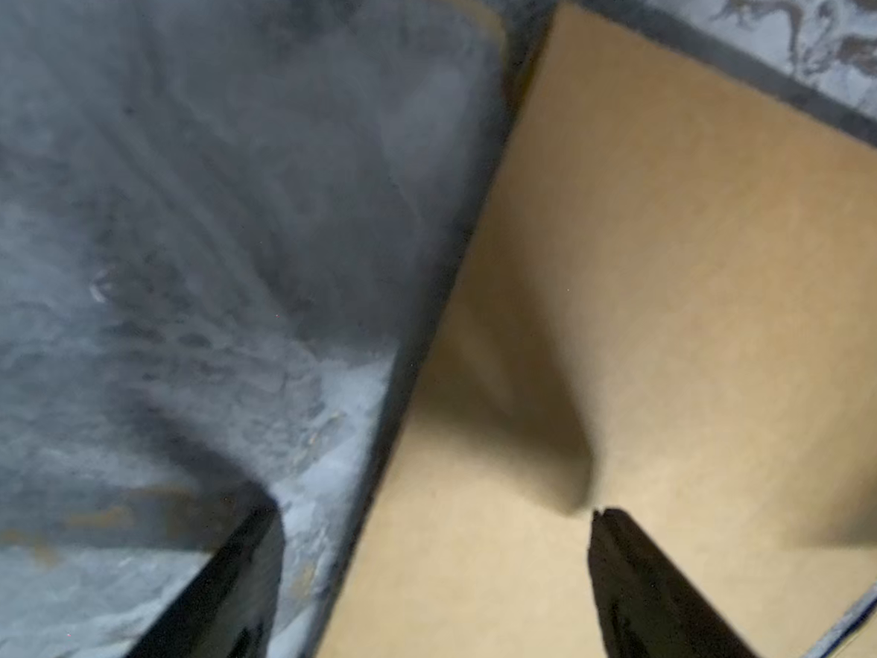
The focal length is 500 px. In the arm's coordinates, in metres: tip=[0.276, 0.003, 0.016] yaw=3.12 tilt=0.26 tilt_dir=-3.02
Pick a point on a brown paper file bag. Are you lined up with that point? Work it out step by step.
Brown paper file bag: pixel (752, 334)
Going straight down, the gripper lands at: (434, 513)
Gap right in the picture ≈ 0.066 m
Gap up in the picture ≈ 0.030 m
Picture right, in the arm's axes = (cos(yaw), sin(yaw)) = (cos(3.12), sin(3.12)) = (-1.000, 0.022)
Picture up, in the arm's axes = (-sin(yaw), cos(yaw)) = (-0.022, -1.000)
Move = gap right · picture right + gap up · picture up = 0.066 · (-1.000, 0.022) + 0.030 · (-0.022, -1.000) = (-0.067, -0.029) m
New position = tip + move = (0.276, 0.003) + (-0.067, -0.029) = (0.209, -0.026) m
Length of the move = √((-0.067)² + (-0.029)²) = 0.073 m
Lined up (within 0.02 m)? 0.073 ≥ 0.02, so no
